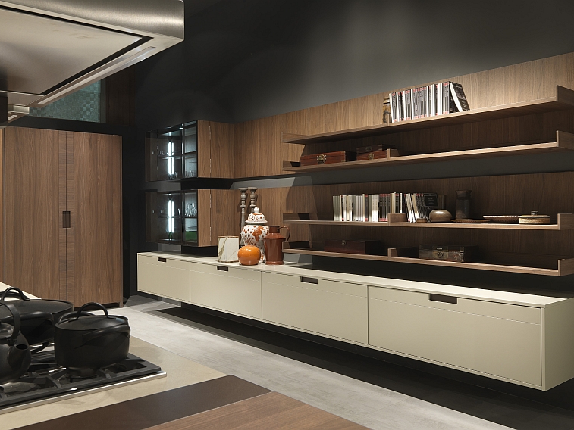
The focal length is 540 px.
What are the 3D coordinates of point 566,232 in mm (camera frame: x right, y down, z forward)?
(1609, 98, 3110)

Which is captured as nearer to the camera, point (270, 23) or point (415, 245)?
point (415, 245)

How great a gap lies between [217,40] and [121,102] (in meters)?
1.96

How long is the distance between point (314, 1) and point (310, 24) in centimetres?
19

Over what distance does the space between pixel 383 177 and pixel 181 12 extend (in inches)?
123

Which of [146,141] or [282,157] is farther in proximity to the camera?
[146,141]

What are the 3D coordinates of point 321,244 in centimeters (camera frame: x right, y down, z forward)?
(30, 26, 459)

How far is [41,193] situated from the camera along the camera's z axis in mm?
5804

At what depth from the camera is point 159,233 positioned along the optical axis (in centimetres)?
592

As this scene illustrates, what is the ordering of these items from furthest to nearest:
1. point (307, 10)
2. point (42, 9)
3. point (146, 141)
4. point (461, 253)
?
point (146, 141), point (307, 10), point (461, 253), point (42, 9)

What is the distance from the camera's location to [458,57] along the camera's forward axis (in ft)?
11.8

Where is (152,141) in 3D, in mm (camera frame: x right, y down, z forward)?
(-1501, -814, 5933)

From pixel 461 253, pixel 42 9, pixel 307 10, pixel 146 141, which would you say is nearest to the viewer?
pixel 42 9

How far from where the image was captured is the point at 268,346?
15.0 ft

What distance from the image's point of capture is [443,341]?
311 centimetres

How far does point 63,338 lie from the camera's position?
48.6 inches

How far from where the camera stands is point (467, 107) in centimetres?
335

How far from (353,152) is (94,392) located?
316 centimetres

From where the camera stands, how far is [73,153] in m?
6.01

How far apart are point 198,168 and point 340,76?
173 cm

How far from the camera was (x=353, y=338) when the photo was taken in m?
3.62

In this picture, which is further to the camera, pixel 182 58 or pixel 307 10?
pixel 182 58

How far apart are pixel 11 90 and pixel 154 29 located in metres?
0.82
